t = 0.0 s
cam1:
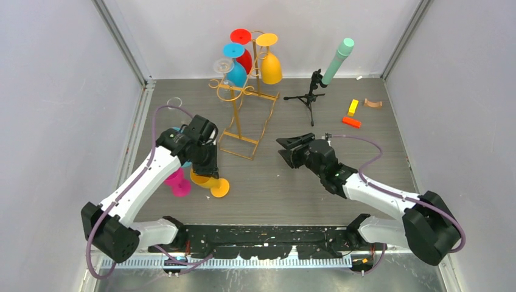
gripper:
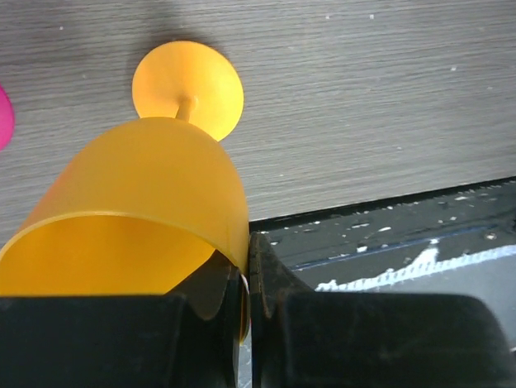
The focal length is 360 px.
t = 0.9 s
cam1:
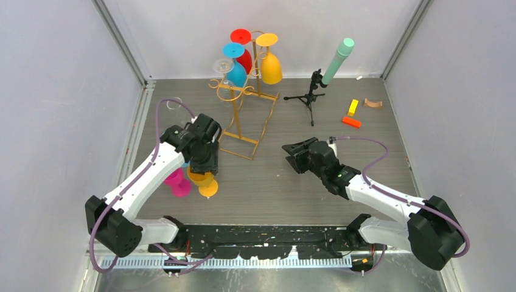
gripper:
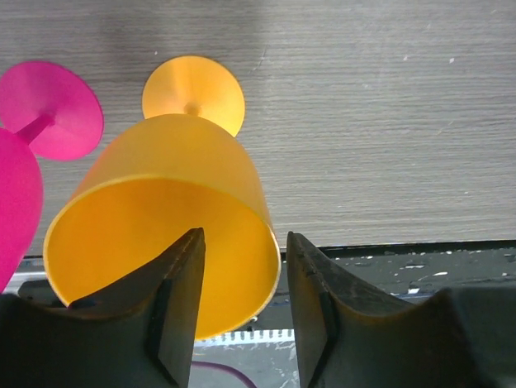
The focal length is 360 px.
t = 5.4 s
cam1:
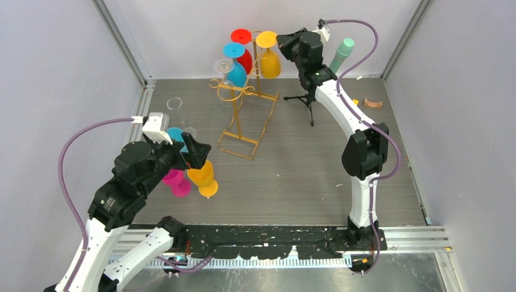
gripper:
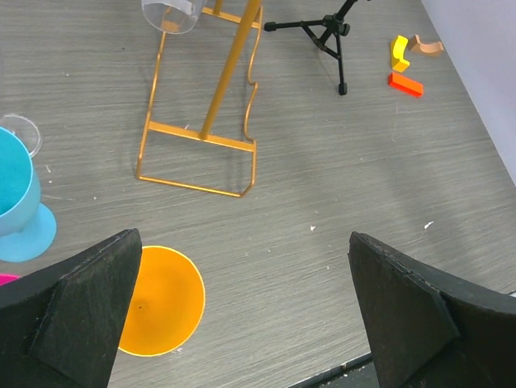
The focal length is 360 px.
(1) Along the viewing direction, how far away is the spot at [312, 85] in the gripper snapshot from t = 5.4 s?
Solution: I'd say 0.650 m.
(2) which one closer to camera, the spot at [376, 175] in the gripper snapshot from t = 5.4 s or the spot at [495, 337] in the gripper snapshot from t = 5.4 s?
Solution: That would be the spot at [495, 337] in the gripper snapshot from t = 5.4 s.
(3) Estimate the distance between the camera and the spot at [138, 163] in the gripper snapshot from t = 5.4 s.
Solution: I'd say 0.446 m.
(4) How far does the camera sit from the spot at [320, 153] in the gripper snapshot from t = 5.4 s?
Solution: Somewhere near 0.600 m.
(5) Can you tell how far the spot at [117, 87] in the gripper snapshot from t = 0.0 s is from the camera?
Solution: I'd estimate 0.242 m.
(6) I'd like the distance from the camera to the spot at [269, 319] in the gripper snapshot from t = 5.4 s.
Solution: Depth: 0.469 m.
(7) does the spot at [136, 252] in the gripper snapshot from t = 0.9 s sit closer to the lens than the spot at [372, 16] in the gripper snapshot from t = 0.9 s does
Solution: yes
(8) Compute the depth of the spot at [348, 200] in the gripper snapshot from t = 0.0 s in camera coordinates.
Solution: 0.356 m from the camera.
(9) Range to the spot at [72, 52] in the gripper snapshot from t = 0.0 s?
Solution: Estimated at 0.223 m.
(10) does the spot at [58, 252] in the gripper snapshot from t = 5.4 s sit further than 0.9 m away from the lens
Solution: no
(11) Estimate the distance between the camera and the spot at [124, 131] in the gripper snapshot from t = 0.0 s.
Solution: Estimated at 0.124 m.
